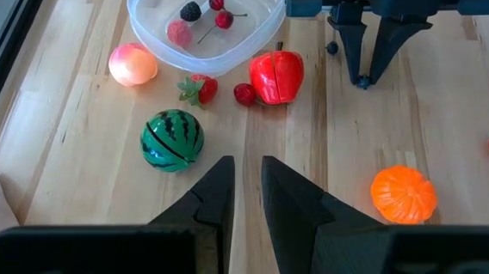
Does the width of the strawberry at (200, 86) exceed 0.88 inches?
yes

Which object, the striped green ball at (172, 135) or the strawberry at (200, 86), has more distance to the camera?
the strawberry

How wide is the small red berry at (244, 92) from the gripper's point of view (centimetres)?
2.4 centimetres

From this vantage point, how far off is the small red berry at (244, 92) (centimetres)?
30.6 centimetres

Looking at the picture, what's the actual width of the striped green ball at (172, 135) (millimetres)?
56 millimetres

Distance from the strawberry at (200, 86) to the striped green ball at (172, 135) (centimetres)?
7.6 centimetres

